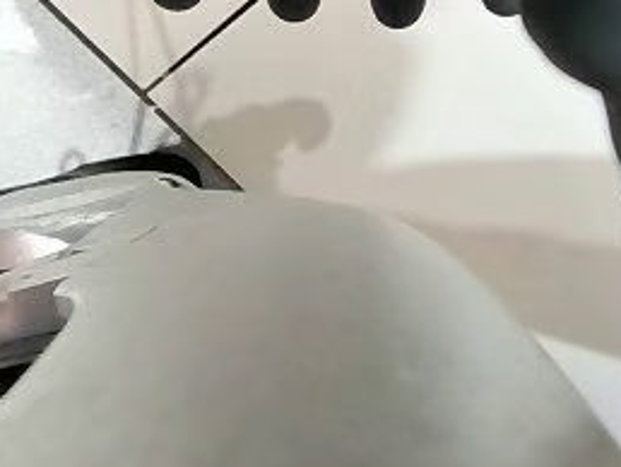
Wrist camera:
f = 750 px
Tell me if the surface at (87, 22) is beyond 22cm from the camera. Yes.
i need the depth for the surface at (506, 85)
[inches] 12.9in.
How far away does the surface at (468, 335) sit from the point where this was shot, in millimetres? 124mm.
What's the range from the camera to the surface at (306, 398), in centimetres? 14.0cm.
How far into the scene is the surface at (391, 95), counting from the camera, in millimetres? 395mm.
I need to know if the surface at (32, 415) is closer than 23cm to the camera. Yes.
